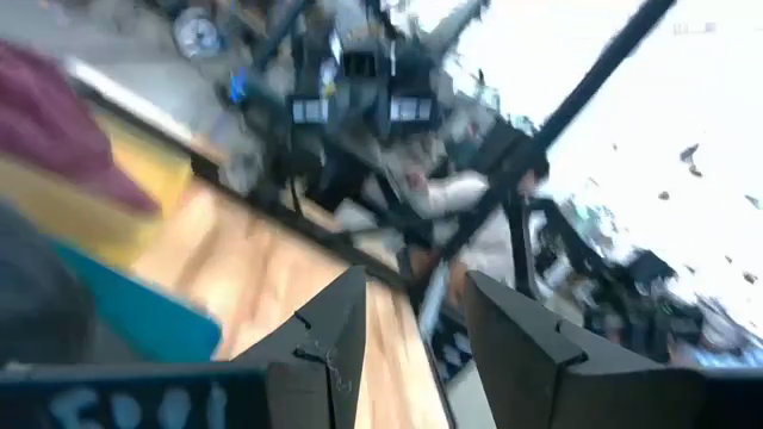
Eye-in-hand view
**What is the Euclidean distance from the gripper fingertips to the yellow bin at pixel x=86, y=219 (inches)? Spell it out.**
Fifteen inches.

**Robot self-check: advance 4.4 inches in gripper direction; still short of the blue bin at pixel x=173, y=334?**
Yes.

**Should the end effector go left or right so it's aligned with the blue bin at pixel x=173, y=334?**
Left.

